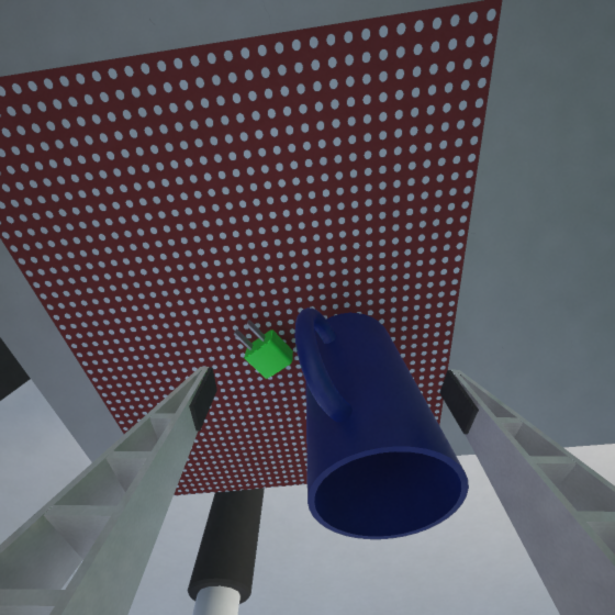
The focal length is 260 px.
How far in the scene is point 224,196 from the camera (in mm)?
160

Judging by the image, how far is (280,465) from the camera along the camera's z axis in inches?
10.84

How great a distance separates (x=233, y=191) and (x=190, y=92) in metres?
0.05

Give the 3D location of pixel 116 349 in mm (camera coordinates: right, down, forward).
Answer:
(-152, 34, 209)

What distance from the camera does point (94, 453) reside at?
26.5 centimetres

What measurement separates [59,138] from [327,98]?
15.1 cm

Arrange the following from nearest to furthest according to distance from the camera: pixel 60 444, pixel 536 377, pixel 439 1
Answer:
pixel 439 1 → pixel 536 377 → pixel 60 444

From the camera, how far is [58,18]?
0.13 metres

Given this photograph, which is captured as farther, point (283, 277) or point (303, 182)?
point (283, 277)

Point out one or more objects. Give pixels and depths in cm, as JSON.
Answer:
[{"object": "mug", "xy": [368, 428], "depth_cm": 10.7}, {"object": "plug", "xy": [266, 351], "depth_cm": 19.0}]

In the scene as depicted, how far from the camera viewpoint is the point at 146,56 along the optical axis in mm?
131

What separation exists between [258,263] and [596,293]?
0.25 m

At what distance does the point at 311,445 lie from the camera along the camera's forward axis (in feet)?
0.41

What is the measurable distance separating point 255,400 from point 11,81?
0.25 meters

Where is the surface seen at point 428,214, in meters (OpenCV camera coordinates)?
(0.078, -0.059, 0.167)

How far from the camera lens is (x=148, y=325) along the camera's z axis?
199mm

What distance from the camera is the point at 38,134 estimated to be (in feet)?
0.48
